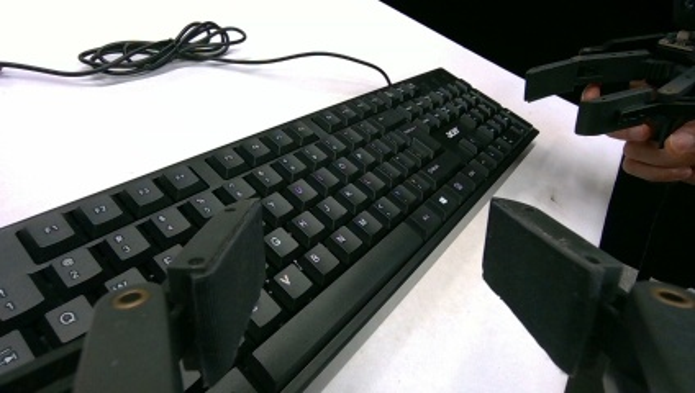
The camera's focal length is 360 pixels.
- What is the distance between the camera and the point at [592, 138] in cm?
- 42.8 centimetres
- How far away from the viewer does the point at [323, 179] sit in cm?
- 21.0 centimetres
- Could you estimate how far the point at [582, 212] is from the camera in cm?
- 30.4 centimetres
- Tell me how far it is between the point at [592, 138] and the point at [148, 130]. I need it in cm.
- 47.1 centimetres
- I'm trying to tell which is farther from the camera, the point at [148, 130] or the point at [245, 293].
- the point at [148, 130]
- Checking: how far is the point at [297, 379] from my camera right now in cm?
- 13.7 centimetres
